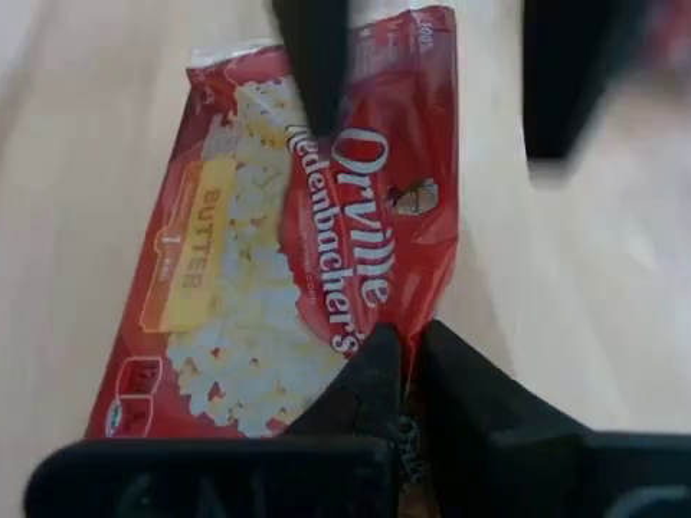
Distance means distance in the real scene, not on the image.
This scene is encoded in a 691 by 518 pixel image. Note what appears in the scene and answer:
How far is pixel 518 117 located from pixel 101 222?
0.754ft

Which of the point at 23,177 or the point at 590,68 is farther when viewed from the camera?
the point at 23,177

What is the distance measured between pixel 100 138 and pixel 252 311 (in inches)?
4.62

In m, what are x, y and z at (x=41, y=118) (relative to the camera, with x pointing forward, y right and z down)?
(0.184, -0.119, -0.055)

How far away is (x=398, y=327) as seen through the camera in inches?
4.26

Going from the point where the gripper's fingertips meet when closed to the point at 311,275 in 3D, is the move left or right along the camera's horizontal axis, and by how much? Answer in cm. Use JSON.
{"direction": "left", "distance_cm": 2.1}

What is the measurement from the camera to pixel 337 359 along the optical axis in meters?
0.108

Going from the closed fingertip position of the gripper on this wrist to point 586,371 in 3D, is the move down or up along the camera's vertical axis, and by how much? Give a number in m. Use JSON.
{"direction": "down", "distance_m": 0.026}

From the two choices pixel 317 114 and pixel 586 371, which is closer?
pixel 317 114

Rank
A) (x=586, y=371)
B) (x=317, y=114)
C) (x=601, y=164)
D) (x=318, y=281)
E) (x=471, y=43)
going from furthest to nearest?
(x=471, y=43) → (x=601, y=164) → (x=586, y=371) → (x=318, y=281) → (x=317, y=114)

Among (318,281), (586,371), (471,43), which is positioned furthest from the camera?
(471,43)

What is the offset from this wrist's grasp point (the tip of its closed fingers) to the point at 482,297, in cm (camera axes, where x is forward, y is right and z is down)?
(8.3, 4.4, -0.3)

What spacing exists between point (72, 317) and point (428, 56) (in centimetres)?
13.0

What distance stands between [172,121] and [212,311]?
0.114m

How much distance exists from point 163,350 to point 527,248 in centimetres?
16.4

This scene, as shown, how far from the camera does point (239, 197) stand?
0.133m

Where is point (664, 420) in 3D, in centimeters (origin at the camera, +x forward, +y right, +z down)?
(18.1, 12.7, 6.5)

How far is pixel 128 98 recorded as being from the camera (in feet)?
0.662

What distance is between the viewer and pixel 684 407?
188mm

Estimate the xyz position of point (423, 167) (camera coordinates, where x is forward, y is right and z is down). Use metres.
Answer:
(0.118, 0.020, -0.023)

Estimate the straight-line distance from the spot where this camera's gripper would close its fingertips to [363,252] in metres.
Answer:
0.023

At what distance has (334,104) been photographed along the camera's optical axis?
0.093 m

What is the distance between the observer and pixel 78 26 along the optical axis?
0.716 ft

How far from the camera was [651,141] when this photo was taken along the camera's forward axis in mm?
302

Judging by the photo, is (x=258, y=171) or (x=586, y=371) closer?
(x=258, y=171)

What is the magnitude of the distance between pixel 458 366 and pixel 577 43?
0.083 m

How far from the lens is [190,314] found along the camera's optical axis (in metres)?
0.123
